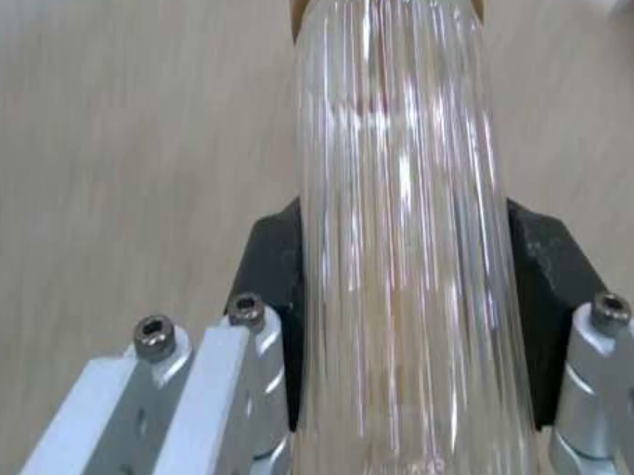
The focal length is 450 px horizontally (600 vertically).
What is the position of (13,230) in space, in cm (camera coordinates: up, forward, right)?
(0.4, 34.3, -21.5)

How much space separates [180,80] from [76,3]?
149 mm

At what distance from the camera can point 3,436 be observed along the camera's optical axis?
0.908 feet

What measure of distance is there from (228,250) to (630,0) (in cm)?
45.5

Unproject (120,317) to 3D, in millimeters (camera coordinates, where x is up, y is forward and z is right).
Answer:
(-39, 309, -127)

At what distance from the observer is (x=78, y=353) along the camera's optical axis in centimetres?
29.9

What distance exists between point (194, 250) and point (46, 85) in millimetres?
200

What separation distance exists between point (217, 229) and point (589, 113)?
332 millimetres

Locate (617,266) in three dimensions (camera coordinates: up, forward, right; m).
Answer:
(-0.016, 0.313, 0.221)

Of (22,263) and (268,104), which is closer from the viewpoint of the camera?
(22,263)

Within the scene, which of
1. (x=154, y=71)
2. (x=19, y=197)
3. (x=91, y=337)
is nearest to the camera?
(x=91, y=337)

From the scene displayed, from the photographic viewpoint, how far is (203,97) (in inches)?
15.90

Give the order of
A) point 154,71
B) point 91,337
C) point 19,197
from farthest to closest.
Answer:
point 154,71 → point 19,197 → point 91,337

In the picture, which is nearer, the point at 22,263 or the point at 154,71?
the point at 22,263

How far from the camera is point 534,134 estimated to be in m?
0.376

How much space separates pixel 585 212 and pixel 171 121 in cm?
34.1

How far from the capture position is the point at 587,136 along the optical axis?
1.223 feet

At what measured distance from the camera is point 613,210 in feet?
1.105

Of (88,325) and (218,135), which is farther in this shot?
(218,135)

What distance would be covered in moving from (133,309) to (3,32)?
28.6 centimetres

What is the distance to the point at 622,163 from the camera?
0.358m

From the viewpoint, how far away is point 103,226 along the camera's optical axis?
1.125 feet

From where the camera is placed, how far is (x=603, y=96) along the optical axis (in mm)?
397
